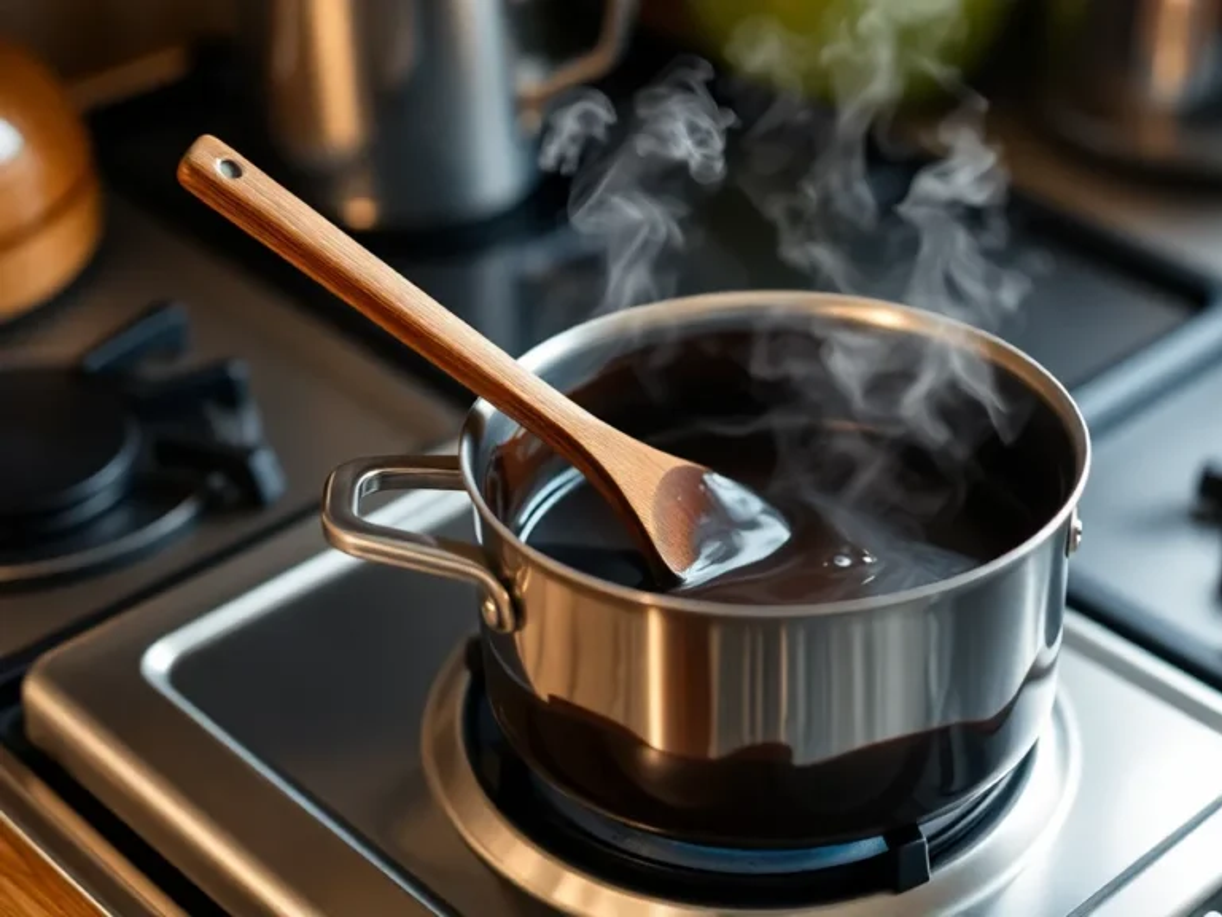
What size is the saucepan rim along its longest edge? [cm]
around 18.5 centimetres
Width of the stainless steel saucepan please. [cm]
around 20.0 centimetres
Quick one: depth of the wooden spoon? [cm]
around 83.5 centimetres
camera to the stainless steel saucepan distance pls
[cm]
around 76.9 centimetres
